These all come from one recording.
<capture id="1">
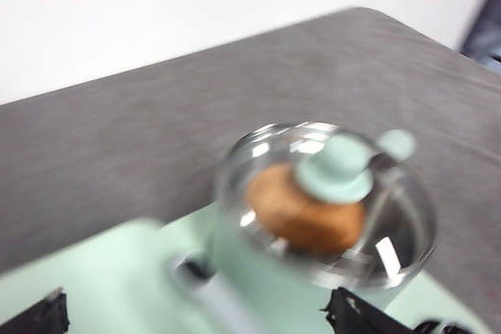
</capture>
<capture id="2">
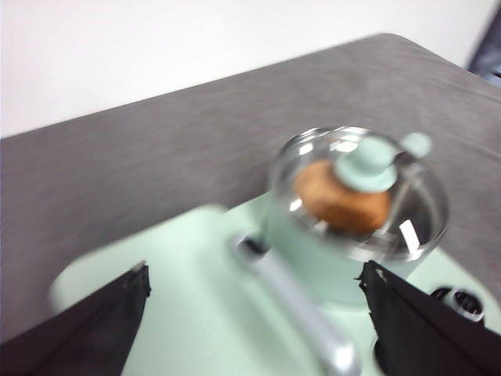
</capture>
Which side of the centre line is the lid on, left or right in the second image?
right
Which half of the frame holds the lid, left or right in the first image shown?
right
